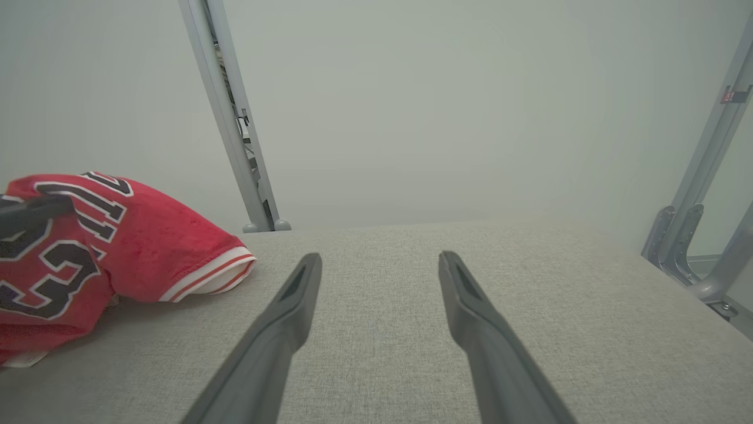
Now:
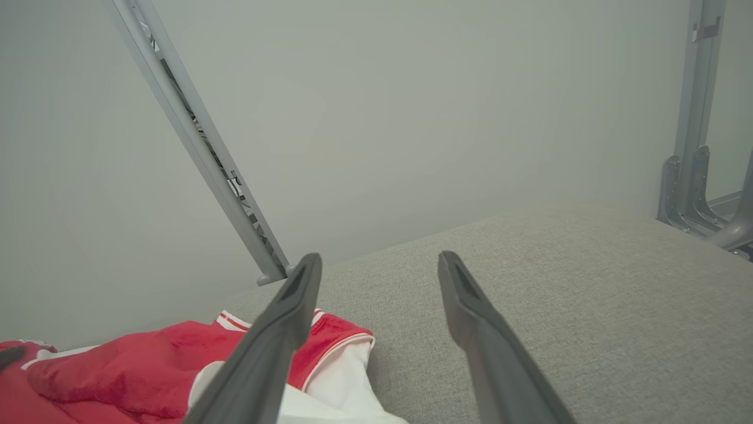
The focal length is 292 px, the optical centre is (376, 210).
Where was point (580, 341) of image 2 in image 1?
[560, 351]
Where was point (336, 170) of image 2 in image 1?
[349, 137]
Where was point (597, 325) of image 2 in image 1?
[577, 341]
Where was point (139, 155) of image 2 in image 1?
[151, 70]
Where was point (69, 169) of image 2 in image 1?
[74, 67]
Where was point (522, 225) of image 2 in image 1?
[521, 234]
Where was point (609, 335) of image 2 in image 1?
[587, 352]
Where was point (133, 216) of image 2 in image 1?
[131, 132]
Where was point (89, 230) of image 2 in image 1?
[82, 135]
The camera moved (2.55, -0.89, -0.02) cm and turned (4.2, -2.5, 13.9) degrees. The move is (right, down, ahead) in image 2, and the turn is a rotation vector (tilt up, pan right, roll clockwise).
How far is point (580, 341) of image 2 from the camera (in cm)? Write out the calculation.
In image 1: (560, 351)
Lens distortion: small
Corrected for the turn = (560, 351) rotated by (-4.2, 2.5, -13.9) degrees = (618, 329)
Shift in x = 618 − 580 = 38 px
Pixels from centre = 618 − 376 = 242 px
Depth = (focal length × move right − pixels from centre × move ahead) / shift = (292 × 2.55 − 242 × (-0.02)) / 38 = (744.6 − (-4.84)) / 38 = 749.44 / 38 = 19.7 cm
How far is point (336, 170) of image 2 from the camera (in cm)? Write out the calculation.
In image 1: (349, 137)
Lens distortion: small
Corrected for the turn = (349, 137) rotated by (-4.2, 2.5, -13.9) degrees = (348, 166)
Shift in x = 348 − 336 = 12 px
Pixels from centre = 348 − 376 = -28 px
Depth = (focal length × move right − pixels from centre × move ahead) / shift = (292 × 2.55 − (-28) × (-0.02)) / 12 = (744.6 − 0.56) / 12 = 744.04 / 12 = 62.0 cm
